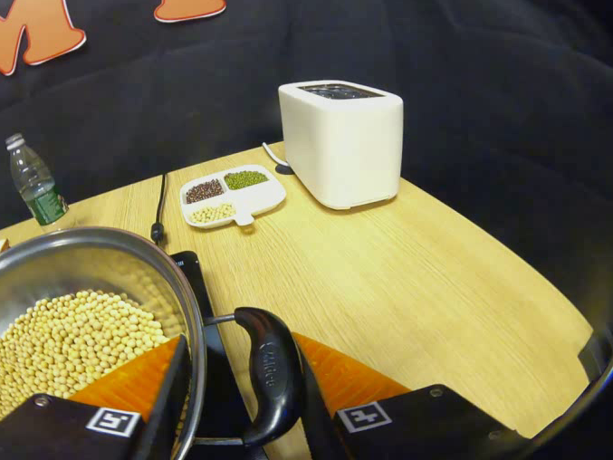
Q1. how far away is the white toaster seen at (342, 143) from the camera in this shot
A1. Roughly 12.2 inches

Q2. Need to know if the spot at (429, 56) is further from the camera than the spot at (144, 115). (Y/N)
A2. Y

Q3. Assess if the spot at (432, 140) is at a larger distance from the camera than the spot at (99, 85). (Y/N)
A3. Y

Q4. which one closer to camera, the spot at (72, 73) or the spot at (259, 61)?
A4. The spot at (72, 73)

Q5. what's the real distance the white toaster seen at (342, 143) to the spot at (259, 61)
A5. Roughly 17.1 inches

